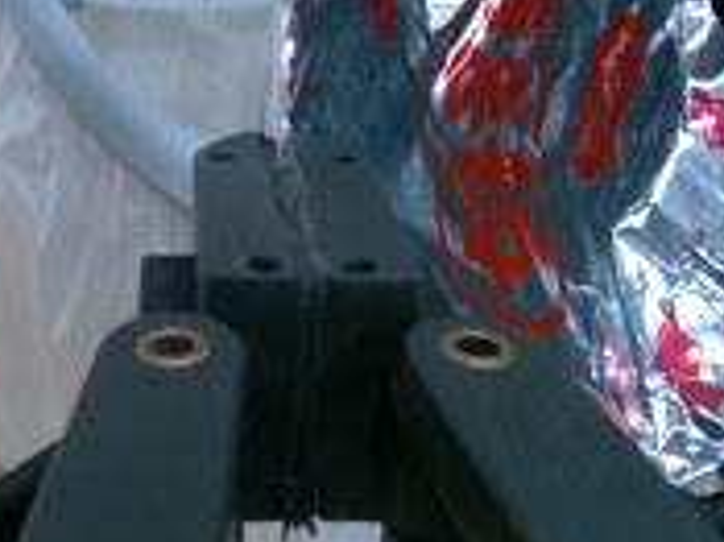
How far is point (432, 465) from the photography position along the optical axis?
0.077 m

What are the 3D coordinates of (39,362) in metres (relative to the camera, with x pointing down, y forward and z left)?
(0.029, 0.270, 0.101)

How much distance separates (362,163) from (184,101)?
0.238 m

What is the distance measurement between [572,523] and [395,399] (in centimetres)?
2.7

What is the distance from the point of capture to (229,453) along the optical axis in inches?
2.58

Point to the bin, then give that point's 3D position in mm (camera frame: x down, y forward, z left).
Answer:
(64,163), at (-30, 239, 83)

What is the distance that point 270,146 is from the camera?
0.134 metres

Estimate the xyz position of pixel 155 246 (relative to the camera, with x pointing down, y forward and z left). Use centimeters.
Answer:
(-0.6, 22.5, 5.3)

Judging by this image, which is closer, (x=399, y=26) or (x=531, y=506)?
(x=531, y=506)

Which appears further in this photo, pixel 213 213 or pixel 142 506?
pixel 213 213

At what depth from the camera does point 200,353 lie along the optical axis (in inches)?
3.06

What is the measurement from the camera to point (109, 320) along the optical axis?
236 mm

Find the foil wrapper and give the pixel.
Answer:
(498, 76)

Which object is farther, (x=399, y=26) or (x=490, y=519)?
(x=399, y=26)

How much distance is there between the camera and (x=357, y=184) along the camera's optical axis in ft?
0.368

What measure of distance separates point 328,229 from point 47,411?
21.1cm

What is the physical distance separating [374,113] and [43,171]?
0.132m

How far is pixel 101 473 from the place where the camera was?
0.062 meters

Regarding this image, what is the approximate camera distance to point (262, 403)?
0.091 metres
